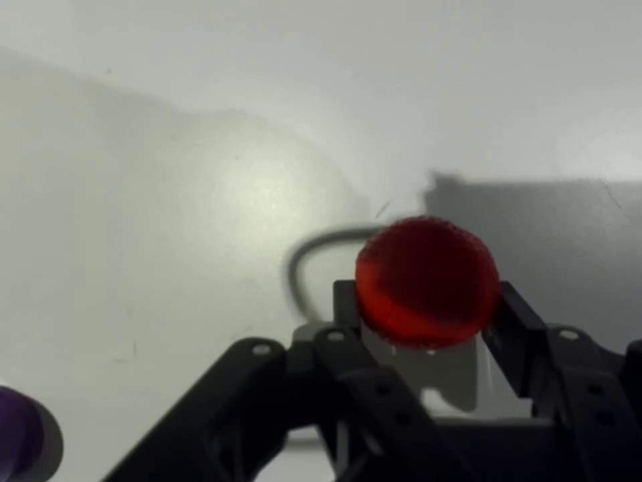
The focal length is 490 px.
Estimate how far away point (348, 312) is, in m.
0.140
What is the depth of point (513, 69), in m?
0.197
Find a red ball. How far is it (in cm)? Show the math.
Position in the image: (426, 277)
Endpoints: (358, 296), (497, 269)
Apparent size = sqrt((497 - 358)**2 + (296 - 269)**2) = 142 px
Real size ~ 4.3 cm
Distance from the camera = focal length * real size / apparent size = 490 * 4.3 / 142 = 14.8 cm
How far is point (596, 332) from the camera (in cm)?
20.2
